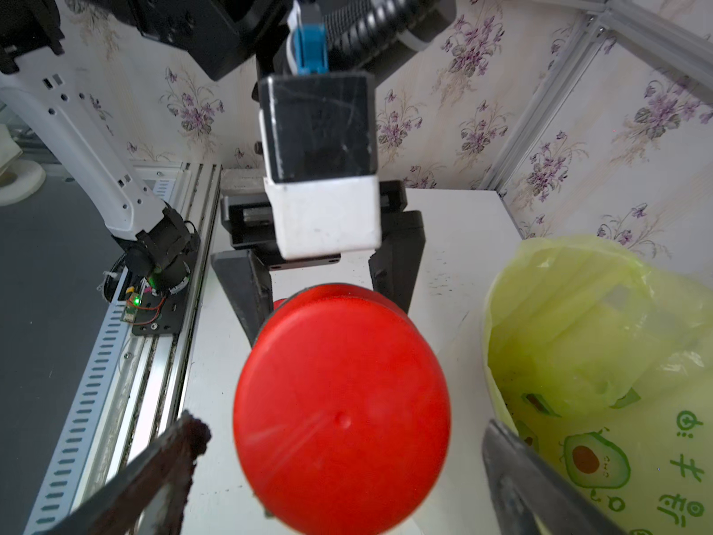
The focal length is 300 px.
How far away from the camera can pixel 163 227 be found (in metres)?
0.411

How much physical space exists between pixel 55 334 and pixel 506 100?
3.125ft

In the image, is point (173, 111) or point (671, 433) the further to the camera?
point (173, 111)

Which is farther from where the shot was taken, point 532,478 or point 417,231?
point 417,231

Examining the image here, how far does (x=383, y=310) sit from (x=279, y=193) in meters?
0.043

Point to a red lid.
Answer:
(339, 417)

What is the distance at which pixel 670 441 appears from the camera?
12.12 inches

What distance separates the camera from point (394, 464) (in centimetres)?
8.5

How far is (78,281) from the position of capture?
18.85 inches

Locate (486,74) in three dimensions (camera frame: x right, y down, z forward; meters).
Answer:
(0.269, -0.378, 0.650)

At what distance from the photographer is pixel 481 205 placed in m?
0.801

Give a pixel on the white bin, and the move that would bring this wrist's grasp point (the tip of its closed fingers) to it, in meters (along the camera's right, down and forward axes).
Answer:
[600,375], offset (0.256, 0.053, 0.234)

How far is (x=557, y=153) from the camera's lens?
0.697 m

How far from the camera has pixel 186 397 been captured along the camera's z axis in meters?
0.423

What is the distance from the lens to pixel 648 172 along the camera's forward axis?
54.1cm

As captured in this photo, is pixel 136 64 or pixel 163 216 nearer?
pixel 163 216

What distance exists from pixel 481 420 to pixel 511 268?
118mm

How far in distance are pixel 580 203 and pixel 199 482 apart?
2.654 ft

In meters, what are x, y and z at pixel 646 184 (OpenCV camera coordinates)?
(0.488, -0.131, 0.545)
